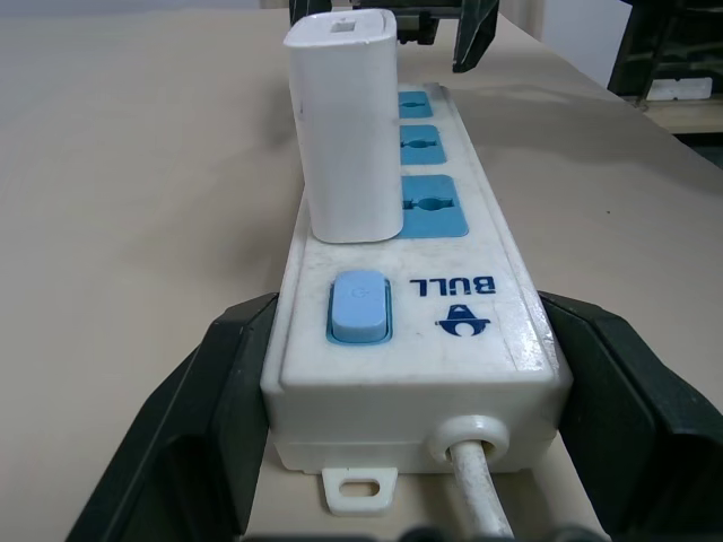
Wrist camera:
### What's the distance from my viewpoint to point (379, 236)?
10.9 centimetres from the camera.

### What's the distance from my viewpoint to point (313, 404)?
8.2 centimetres from the camera.

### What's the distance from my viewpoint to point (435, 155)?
15.1 centimetres from the camera.

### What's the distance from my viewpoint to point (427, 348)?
8.5 centimetres from the camera.

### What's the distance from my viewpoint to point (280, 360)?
8.4 centimetres from the camera.

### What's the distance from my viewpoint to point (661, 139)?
24.0 centimetres from the camera.

